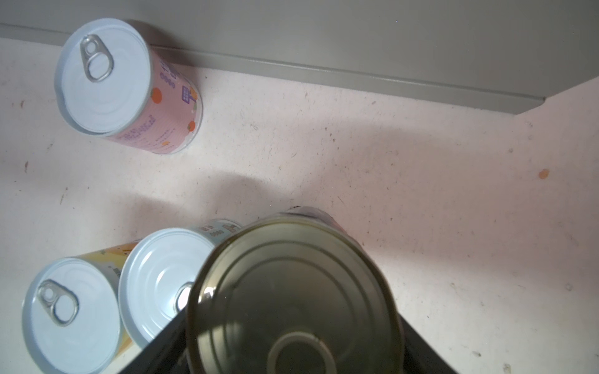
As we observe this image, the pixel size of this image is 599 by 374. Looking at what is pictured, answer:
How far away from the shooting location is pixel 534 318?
0.151 m

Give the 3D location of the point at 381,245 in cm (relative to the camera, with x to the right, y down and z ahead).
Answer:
(7.5, 4.5, 16.8)

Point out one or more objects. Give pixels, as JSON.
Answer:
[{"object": "tall dark navy can", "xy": [292, 291]}]

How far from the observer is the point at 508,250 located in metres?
0.156

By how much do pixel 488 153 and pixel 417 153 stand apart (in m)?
0.050

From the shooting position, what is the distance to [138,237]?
0.199 meters

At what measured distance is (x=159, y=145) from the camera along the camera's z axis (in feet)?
0.569

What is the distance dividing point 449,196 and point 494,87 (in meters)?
0.074

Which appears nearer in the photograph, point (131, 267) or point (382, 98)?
point (131, 267)

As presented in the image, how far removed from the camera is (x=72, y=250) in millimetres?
209

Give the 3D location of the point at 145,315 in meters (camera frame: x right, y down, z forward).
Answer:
(-0.088, 0.075, 0.130)

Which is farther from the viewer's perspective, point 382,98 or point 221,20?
point 382,98

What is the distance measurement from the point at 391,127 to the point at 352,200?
0.064m

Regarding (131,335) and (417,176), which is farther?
(417,176)

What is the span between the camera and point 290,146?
18.2 cm

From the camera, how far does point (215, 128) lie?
193mm

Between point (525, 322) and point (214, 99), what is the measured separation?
29.7 cm

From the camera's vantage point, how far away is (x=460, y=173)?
162 mm
